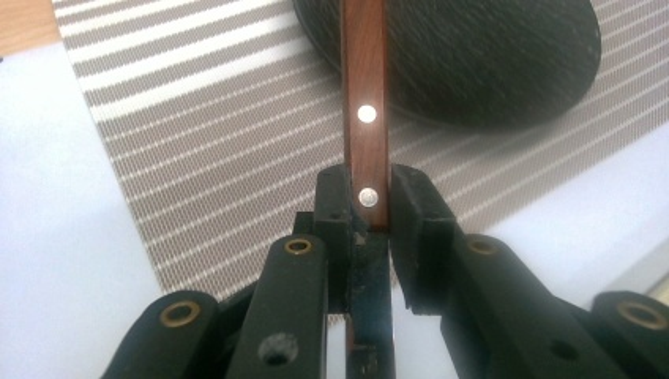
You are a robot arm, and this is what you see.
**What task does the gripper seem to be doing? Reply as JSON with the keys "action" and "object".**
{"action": "holding", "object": "utensil with a riveted wooden handle"}

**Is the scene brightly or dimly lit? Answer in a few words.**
Brightly lit

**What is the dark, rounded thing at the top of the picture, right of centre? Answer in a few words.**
A dark plate or shallow dish

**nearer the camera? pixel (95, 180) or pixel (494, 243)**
Pixel (494, 243).

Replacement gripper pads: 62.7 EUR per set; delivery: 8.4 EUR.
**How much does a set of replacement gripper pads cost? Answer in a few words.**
62.7 EUR

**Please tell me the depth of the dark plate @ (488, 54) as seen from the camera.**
Roughly 226 mm.

